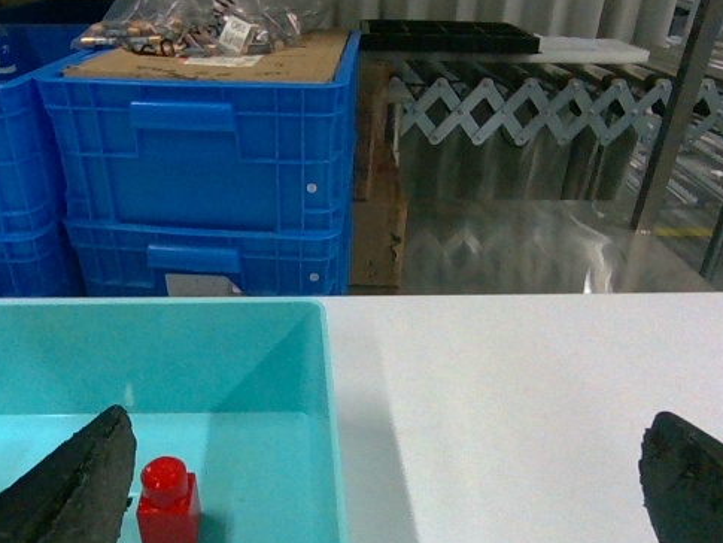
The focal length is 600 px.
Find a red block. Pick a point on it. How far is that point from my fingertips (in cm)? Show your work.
Where the fingertips would meet: at (355, 422), depth ≈ 10.1 cm
Red block: at (169, 506), depth ≈ 34.1 cm
Ahead = object depth − fingertip depth = 34.1 − 10.1 = 24.0 cm
Right of the fingertips ≈ -8.5 cm
Down from the fingertips ≈ 10.3 cm
Total distance = √(ahead² + right² + down²) = √(24.0² + (-8.5)² + 10.3²) = 27.5 cm
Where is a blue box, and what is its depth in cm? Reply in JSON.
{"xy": [222, 384], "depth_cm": 45.2}
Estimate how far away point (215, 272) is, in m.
0.675
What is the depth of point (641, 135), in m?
1.527
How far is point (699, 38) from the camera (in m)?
1.172
